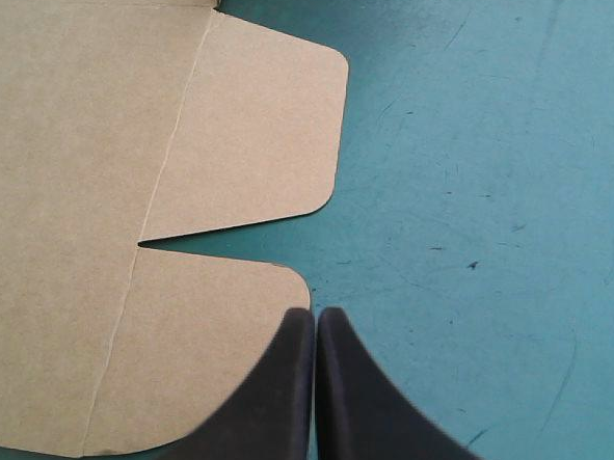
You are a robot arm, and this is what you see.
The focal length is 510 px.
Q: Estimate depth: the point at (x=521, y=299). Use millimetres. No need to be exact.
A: Seen from the camera, the point at (x=521, y=299) lies at a depth of 247 mm.
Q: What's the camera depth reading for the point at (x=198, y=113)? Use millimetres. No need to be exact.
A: Seen from the camera, the point at (x=198, y=113) lies at a depth of 309 mm.
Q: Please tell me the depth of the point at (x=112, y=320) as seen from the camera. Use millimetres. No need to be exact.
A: The distance between the lens and the point at (x=112, y=320) is 251 mm.
